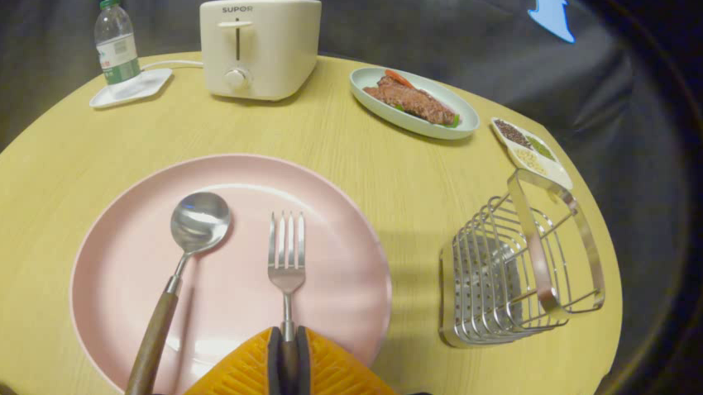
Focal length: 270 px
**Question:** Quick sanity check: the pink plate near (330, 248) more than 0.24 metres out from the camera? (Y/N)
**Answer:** N

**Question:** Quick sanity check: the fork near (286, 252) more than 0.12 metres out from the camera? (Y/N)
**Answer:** Y

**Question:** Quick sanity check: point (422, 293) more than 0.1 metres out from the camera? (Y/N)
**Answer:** Y

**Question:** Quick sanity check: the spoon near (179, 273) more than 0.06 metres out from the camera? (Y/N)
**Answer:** Y

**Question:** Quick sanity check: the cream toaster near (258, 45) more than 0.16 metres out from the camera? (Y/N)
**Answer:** Y

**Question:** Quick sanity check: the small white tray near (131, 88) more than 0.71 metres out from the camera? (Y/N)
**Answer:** N

